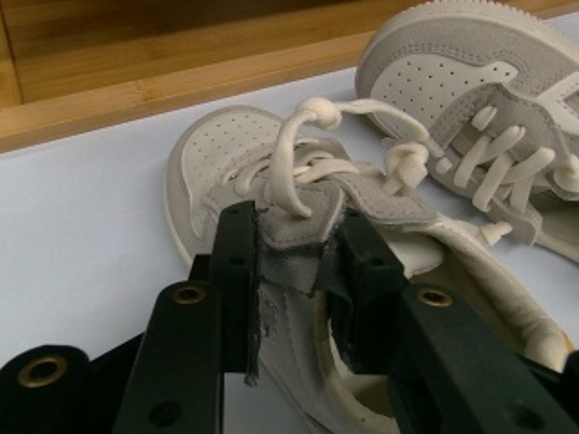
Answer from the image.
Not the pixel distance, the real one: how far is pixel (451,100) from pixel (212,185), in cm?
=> 10.9 cm
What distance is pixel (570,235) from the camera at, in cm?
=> 18.8 cm
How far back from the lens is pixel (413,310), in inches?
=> 2.7 in
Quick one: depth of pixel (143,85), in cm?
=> 20.7 cm
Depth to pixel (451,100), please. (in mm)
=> 173 mm
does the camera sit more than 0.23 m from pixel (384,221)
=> no
